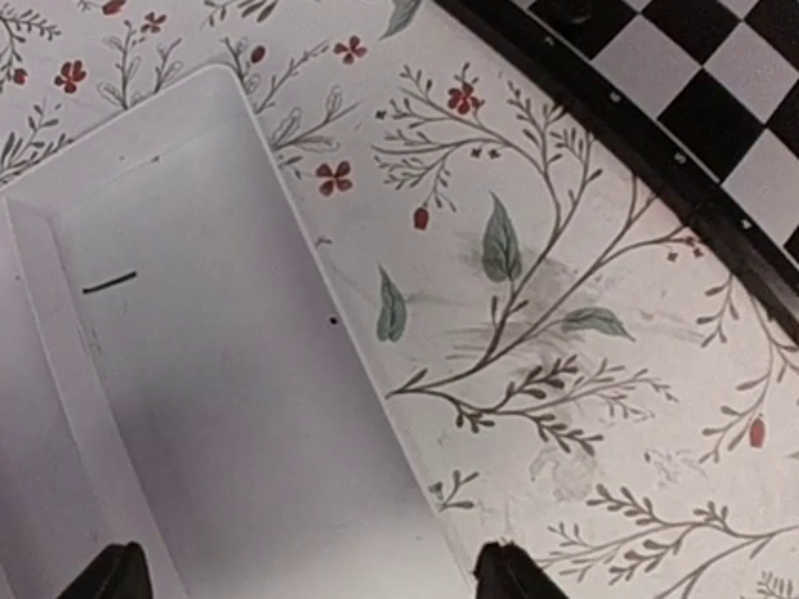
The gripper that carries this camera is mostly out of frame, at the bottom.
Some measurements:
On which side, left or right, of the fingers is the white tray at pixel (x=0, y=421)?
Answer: left
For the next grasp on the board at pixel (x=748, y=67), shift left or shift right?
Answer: right
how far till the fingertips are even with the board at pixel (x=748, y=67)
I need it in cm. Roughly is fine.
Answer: about 15 cm
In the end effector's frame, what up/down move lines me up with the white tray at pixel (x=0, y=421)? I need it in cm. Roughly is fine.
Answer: 8 cm down
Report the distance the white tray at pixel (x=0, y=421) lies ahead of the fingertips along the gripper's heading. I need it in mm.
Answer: about 128 mm
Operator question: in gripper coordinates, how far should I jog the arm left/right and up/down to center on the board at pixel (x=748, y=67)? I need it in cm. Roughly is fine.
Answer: 16 cm right; 6 cm up
